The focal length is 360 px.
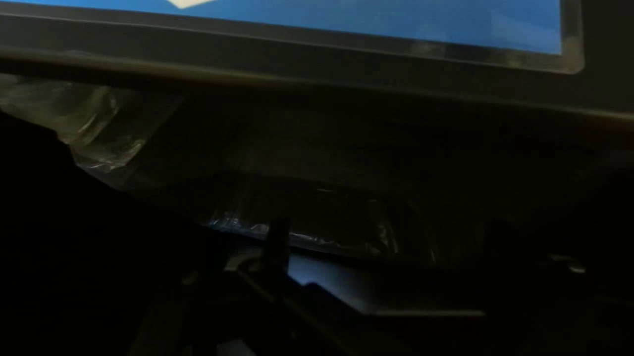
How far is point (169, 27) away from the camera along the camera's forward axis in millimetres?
142

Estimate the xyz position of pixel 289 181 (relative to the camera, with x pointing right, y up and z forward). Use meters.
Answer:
(-0.044, -0.002, 0.534)

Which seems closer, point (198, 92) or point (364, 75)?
point (364, 75)

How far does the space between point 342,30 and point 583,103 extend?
0.083 meters

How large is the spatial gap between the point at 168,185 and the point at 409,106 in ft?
1.167

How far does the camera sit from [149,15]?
14.5 cm

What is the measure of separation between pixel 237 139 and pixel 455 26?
1.371 ft

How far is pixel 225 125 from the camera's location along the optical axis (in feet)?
1.540

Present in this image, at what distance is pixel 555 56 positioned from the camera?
0.398 feet

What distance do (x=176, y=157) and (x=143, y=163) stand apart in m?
0.048

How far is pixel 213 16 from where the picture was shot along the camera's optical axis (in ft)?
0.464

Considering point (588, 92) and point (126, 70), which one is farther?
point (126, 70)

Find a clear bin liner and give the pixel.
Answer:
(317,239)

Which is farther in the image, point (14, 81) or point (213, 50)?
point (14, 81)

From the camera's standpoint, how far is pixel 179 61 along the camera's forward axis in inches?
5.39

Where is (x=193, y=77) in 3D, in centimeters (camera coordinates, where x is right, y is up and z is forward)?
(-4.8, 3.9, 13.9)

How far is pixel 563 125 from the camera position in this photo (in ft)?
0.393

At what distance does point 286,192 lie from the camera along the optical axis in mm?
531
